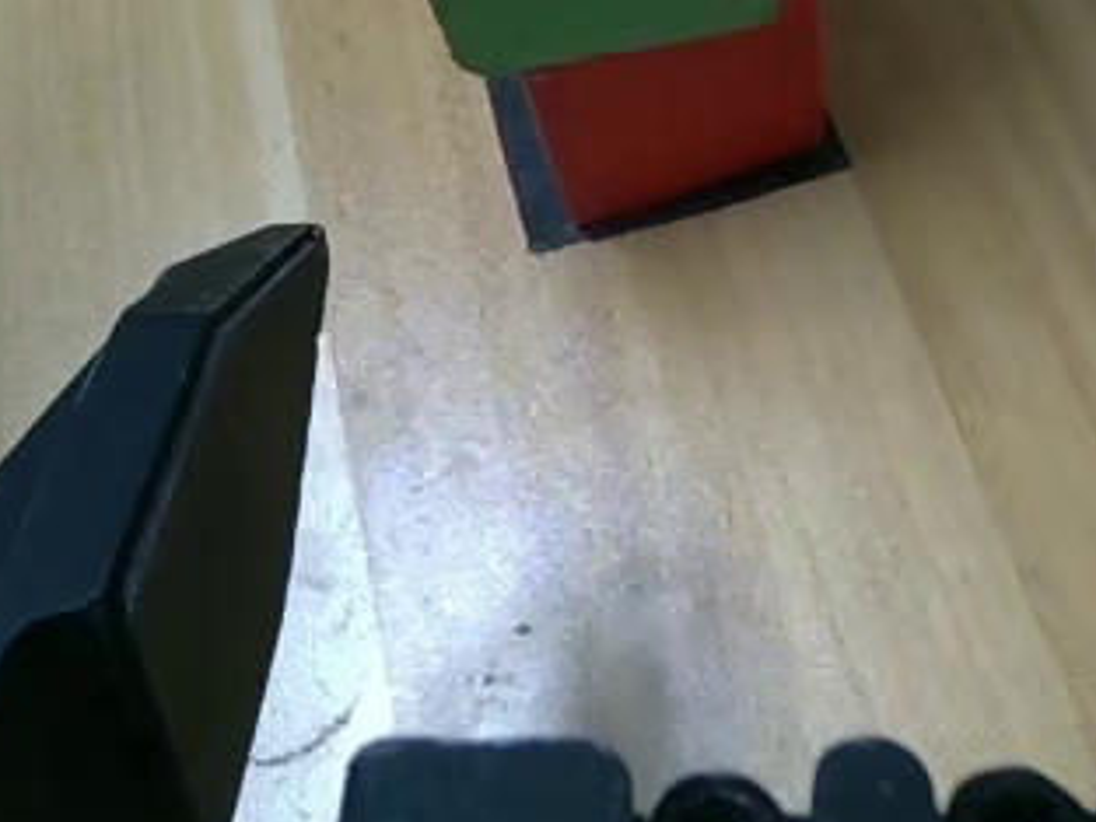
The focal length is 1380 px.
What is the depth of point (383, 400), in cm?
19.4
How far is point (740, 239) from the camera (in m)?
0.199
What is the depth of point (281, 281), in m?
0.116
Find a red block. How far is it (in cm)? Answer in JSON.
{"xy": [642, 131], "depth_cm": 19.0}
